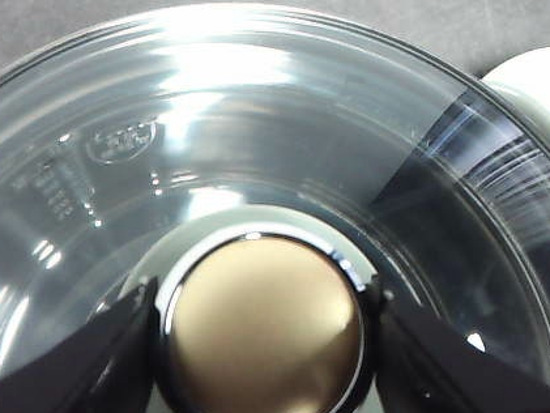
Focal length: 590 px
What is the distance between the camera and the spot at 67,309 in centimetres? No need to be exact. 22 cm
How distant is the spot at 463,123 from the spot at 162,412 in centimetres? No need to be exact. 14 cm
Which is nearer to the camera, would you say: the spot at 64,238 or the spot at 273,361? the spot at 273,361
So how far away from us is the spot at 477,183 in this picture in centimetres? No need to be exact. 20 cm
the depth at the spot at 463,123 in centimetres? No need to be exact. 21 cm
